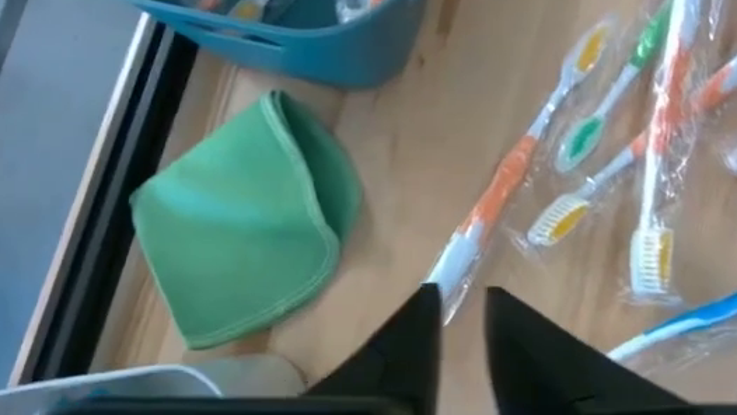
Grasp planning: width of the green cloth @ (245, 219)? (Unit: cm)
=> 11.6
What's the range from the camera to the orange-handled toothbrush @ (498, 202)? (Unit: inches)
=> 8.9
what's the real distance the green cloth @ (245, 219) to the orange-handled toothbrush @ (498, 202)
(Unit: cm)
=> 12.6
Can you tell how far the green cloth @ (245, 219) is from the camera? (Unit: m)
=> 0.226
